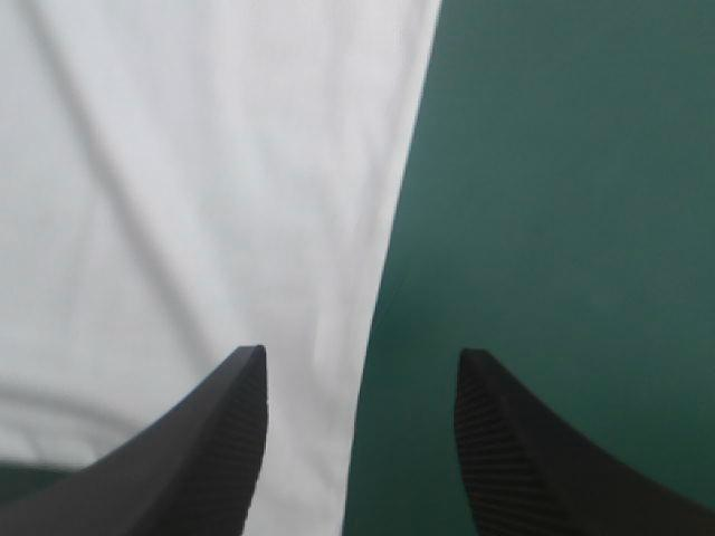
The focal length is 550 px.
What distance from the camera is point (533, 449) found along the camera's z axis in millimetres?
80

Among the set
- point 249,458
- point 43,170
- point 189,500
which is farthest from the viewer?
point 43,170

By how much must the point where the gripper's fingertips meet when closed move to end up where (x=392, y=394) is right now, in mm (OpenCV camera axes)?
(14, 32, 108)

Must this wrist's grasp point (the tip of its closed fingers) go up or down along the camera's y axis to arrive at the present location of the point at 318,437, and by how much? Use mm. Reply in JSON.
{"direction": "down", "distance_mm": 49}

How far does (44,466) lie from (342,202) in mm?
161

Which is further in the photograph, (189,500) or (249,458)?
(249,458)

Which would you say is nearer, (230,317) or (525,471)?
(525,471)

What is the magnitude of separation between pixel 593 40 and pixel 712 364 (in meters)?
0.14

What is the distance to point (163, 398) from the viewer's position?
227 mm

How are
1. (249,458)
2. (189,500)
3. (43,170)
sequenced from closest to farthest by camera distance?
(189,500) < (249,458) < (43,170)

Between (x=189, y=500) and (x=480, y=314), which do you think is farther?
(x=480, y=314)

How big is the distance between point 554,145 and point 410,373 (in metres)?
0.11

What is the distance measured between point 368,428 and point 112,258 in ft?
0.41

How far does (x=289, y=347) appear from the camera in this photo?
8.98 inches

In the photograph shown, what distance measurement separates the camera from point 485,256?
23.1cm

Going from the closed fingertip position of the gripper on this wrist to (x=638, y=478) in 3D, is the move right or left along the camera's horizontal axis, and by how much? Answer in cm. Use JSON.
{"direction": "right", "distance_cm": 3.6}

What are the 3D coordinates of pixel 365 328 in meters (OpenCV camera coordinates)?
(0.004, 0.036, 0.229)

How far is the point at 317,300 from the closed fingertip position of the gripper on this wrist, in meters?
0.11

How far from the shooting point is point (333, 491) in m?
0.23

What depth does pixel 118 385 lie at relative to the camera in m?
0.23

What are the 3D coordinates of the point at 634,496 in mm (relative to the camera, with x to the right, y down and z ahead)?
(34, 31, 68)

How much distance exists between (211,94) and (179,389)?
0.12m

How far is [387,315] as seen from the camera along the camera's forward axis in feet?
0.75

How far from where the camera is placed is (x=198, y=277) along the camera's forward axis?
0.739 feet

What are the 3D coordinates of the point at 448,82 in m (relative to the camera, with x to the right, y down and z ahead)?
(0.038, -0.066, 0.227)

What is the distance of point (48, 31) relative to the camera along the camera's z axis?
0.21m

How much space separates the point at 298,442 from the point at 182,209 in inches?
4.22
